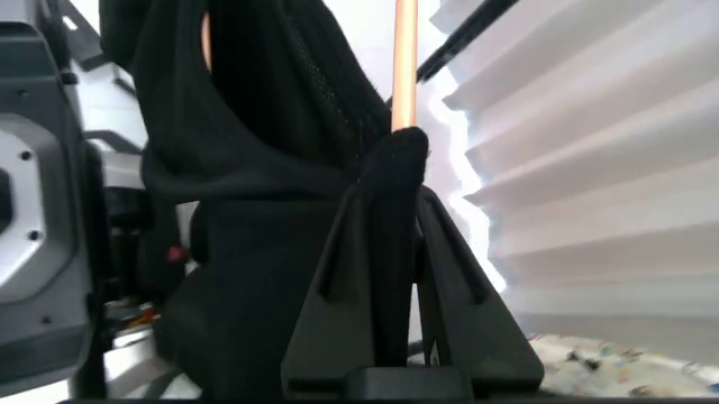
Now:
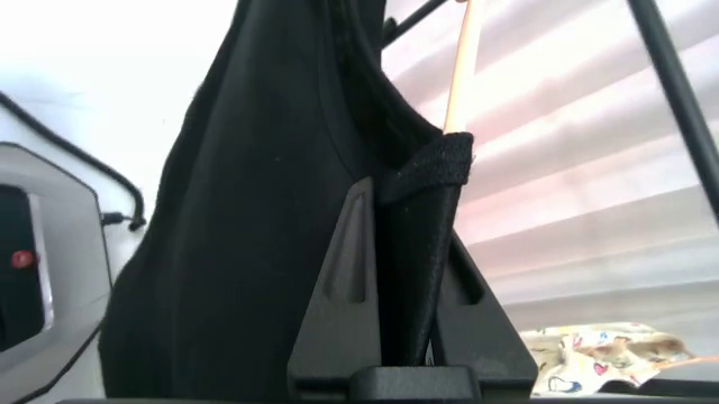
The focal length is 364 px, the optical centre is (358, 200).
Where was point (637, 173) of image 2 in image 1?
out of view
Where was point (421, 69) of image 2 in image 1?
[549, 28]
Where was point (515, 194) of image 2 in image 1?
[676, 178]
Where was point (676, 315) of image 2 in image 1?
out of view
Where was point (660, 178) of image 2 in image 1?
out of view
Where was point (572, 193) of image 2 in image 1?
out of view
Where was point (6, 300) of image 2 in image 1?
[166, 285]
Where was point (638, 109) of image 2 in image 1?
out of view
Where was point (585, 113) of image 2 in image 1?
out of view
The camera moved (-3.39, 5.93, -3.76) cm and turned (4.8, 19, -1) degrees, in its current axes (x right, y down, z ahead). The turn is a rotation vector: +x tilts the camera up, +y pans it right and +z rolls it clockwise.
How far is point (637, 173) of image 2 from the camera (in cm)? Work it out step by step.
In image 1: out of view, so can't triangulate
Estimated depth ≈ 88.6 cm
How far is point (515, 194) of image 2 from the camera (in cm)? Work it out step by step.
In image 1: (676, 178)
Lens distortion: small
With the camera's turn undone = (676, 178) rotated by (-4.8, -19, 1) degrees = (506, 214)
Parallax in y = 214 - 194 = 20 px
Pixels from centre = 214 - 200 = 14 px
Depth = (focal length × move down - pixels from centre × move ahead) / parallax = (364 × 5.93 - 14 × (-3.76)) / 20 = (2158.52 - (-52.64)) / 20 = 2211.16 / 20 = 110.6 cm
